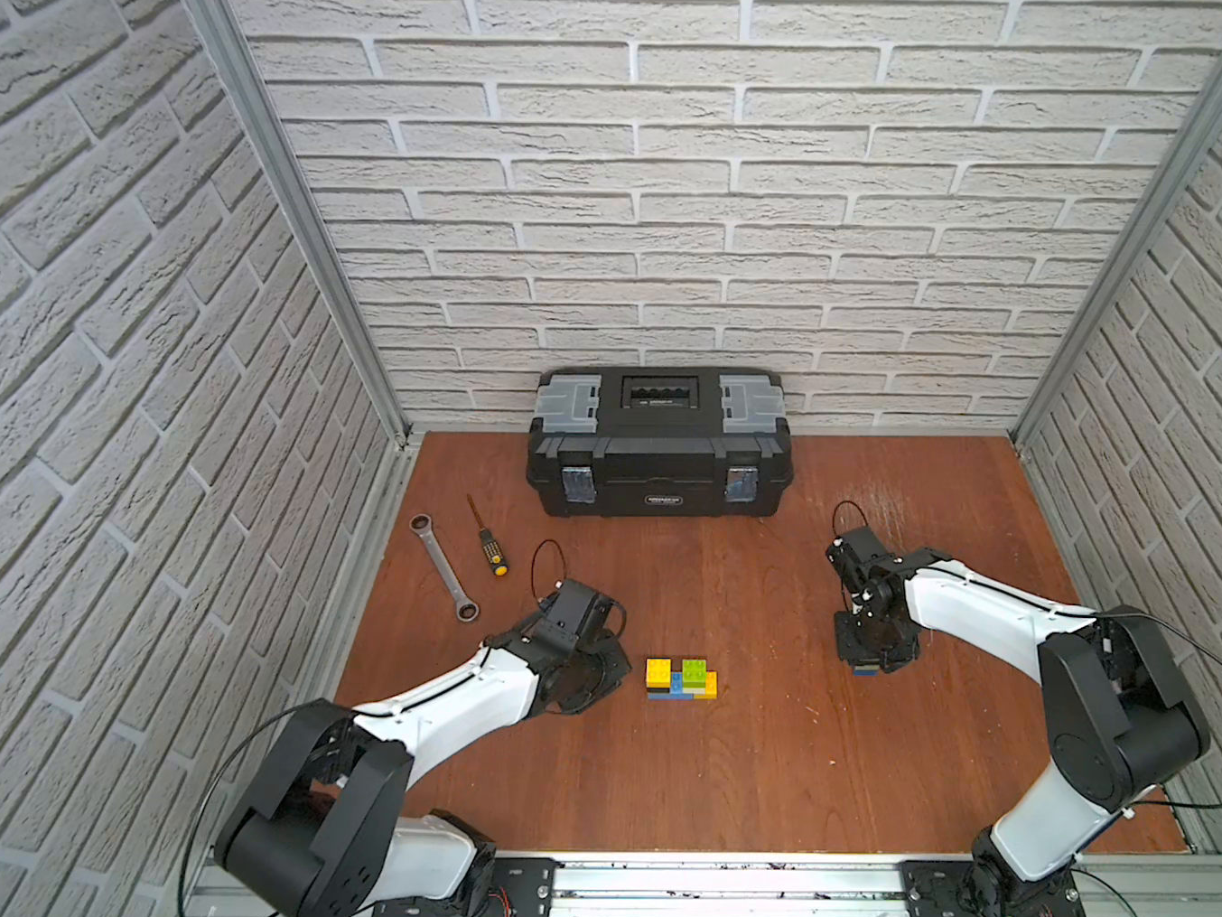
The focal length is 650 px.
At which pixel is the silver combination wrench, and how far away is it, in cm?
(465, 610), 98.6 cm
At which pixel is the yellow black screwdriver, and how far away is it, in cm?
(492, 552), 102.5 cm
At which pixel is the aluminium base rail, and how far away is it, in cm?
(613, 901), 77.1 cm
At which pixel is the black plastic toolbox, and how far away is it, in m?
(604, 442), 0.970 m
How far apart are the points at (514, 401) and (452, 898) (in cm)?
81.6
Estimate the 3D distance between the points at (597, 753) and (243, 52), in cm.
96.3
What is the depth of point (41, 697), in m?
0.564
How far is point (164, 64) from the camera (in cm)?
69.5
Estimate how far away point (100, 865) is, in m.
0.631
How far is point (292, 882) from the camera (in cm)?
42.0
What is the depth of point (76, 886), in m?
0.604
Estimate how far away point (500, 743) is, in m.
0.881
